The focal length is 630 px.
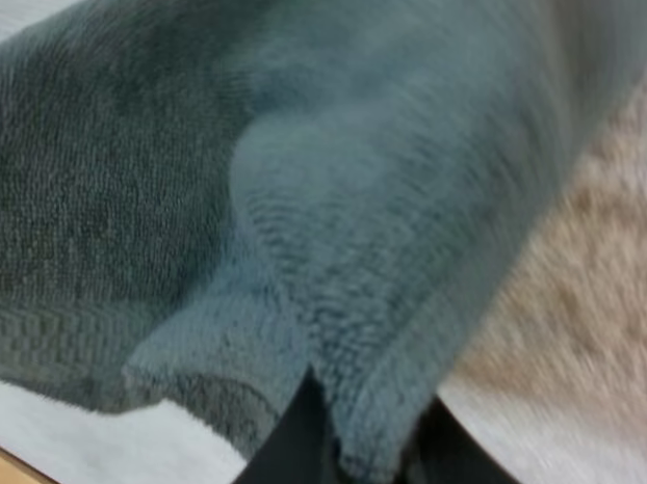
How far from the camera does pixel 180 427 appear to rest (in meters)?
0.307

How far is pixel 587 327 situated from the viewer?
0.221 m

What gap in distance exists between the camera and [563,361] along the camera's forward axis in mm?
225

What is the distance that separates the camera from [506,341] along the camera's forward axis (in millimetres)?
234

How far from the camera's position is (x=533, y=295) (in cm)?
22.8

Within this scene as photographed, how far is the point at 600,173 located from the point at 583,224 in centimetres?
1.8

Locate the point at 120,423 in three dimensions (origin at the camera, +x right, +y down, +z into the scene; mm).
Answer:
(-104, 93, 324)

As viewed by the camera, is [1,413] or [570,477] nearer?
[570,477]

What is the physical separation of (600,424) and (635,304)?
0.142 ft

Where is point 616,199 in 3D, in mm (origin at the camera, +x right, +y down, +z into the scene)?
(99, -14, 215)

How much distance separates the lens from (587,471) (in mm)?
221

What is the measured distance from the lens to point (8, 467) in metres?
0.359

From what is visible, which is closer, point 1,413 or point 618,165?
point 618,165

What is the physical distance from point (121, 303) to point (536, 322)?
0.146 meters

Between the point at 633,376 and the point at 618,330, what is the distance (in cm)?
1.6

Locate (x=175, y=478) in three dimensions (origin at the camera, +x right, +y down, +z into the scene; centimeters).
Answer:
(-7.2, 11.5, 30.8)

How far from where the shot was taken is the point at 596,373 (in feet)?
0.720

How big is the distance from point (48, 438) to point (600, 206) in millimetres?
302

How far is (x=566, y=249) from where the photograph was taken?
0.731ft

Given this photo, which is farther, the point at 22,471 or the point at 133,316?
the point at 22,471
